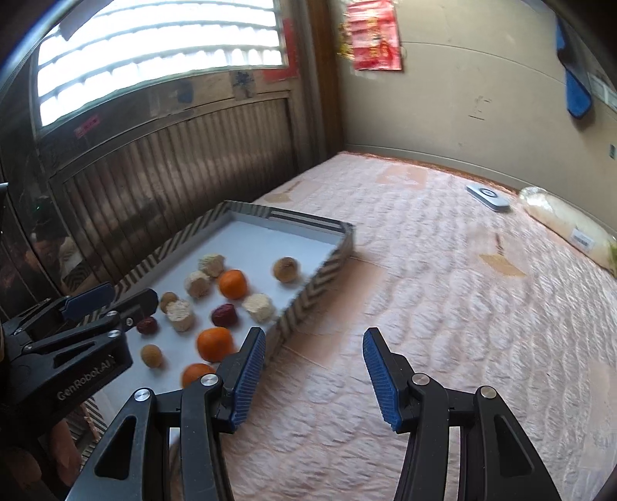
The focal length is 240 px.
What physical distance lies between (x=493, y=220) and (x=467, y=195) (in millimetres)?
95

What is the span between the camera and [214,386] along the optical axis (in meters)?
0.070

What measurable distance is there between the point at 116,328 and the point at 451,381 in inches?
9.12

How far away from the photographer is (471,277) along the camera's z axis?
0.228 m

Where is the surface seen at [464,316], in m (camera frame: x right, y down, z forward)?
(0.150, 0.041, 0.193)

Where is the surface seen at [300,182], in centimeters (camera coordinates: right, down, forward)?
(-2.0, -19.2, 47.1)

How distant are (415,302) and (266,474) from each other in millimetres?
198

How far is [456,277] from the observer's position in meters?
0.232

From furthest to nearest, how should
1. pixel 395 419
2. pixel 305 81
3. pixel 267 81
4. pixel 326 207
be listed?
1. pixel 305 81
2. pixel 267 81
3. pixel 326 207
4. pixel 395 419

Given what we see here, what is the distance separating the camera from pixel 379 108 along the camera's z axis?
2.031 feet

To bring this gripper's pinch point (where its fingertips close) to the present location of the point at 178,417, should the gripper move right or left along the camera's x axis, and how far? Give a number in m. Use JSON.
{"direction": "left", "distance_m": 0.044}

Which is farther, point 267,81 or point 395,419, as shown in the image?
point 267,81

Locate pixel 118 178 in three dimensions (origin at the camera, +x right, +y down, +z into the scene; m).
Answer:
(-0.320, -0.160, 0.277)

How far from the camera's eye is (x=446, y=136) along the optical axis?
561 mm

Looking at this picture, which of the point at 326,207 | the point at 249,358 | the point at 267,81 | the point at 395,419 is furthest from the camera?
the point at 267,81

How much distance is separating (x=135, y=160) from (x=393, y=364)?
45.4 centimetres

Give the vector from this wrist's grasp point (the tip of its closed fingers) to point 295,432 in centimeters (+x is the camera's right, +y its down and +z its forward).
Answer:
(-1.1, 7.6, 1.2)

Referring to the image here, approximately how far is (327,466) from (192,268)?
275mm

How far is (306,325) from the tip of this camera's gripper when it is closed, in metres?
0.083

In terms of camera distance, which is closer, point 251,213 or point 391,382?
point 391,382

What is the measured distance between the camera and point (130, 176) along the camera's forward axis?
11.61 inches

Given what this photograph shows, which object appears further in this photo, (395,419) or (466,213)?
(466,213)

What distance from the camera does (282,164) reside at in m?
0.624

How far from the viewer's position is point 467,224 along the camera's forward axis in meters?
0.305

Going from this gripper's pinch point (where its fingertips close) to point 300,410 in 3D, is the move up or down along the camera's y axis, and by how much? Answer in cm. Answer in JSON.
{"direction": "down", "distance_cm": 6.3}

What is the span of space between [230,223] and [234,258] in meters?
0.098

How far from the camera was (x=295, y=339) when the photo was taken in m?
0.201
